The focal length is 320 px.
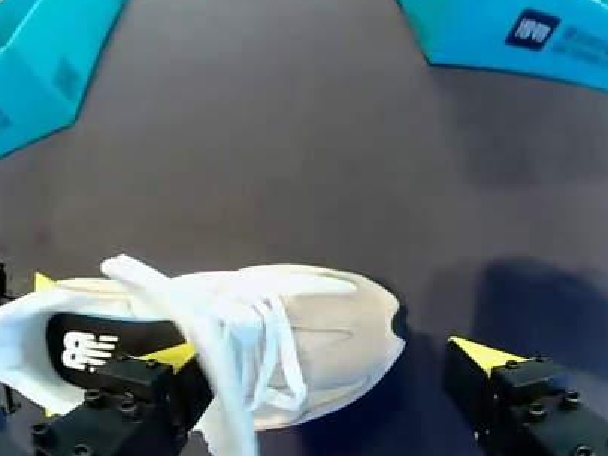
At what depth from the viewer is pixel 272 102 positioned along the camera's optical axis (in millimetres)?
272

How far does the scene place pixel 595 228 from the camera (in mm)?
224

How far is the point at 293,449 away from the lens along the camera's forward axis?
0.192m

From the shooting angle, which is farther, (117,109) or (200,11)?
(200,11)

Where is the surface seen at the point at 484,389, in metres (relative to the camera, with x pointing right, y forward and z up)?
(0.051, 0.070, -0.047)

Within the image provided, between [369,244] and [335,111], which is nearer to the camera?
[369,244]

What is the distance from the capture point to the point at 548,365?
6.1 centimetres

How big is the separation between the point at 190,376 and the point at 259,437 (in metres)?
0.148

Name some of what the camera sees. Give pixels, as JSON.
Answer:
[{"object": "laces", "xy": [232, 384]}]

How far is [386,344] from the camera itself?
5.99 inches

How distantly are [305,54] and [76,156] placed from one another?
26.9 centimetres

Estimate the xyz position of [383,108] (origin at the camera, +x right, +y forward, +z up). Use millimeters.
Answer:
(70, 265, 109)

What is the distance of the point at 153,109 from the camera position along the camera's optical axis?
11.00 inches

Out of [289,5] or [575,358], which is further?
[289,5]

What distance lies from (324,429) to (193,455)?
11.0 centimetres

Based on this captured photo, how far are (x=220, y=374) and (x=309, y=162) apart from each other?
18.8 cm

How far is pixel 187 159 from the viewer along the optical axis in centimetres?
26.0

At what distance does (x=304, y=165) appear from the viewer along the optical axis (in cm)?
25.3
